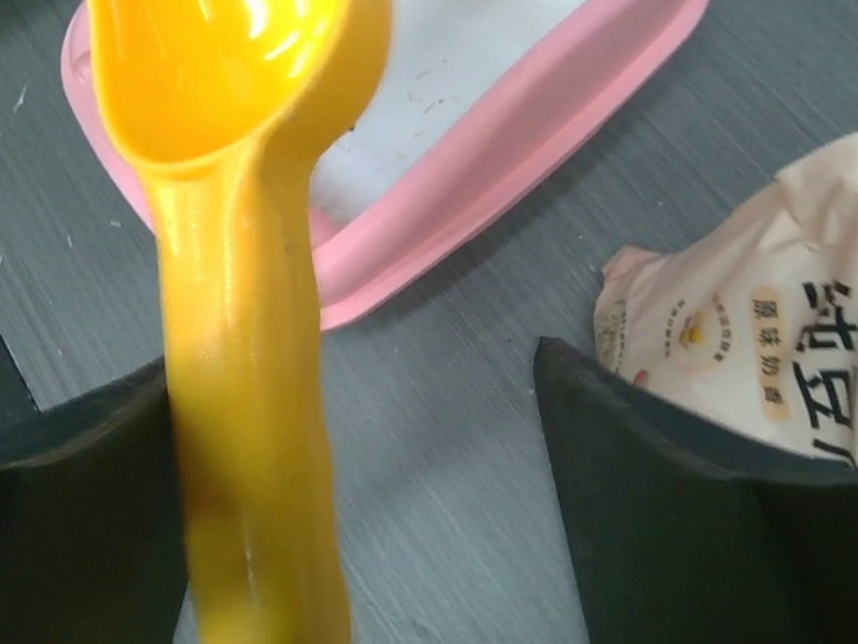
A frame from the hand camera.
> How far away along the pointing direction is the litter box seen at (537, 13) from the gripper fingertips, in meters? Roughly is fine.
Close to 0.34m.
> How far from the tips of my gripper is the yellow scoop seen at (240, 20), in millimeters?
81mm, roughly.
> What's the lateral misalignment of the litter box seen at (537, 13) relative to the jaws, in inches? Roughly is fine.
From here, 4in to the right.
